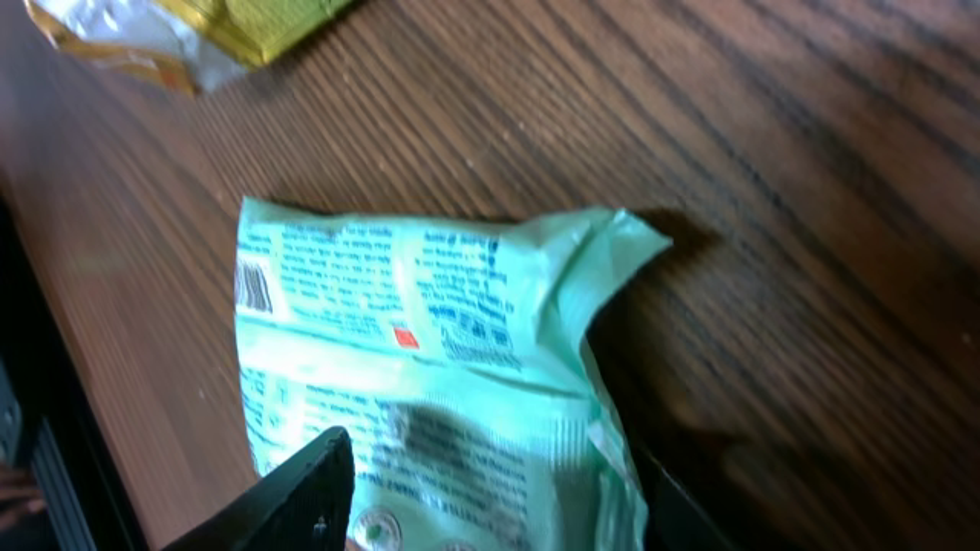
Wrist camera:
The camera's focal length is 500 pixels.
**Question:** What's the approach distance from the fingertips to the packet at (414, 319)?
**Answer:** 1.3 cm

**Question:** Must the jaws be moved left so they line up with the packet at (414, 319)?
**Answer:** yes

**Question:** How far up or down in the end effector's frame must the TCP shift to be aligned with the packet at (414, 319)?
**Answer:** 2.2 cm up

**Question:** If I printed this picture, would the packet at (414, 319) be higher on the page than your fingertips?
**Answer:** yes

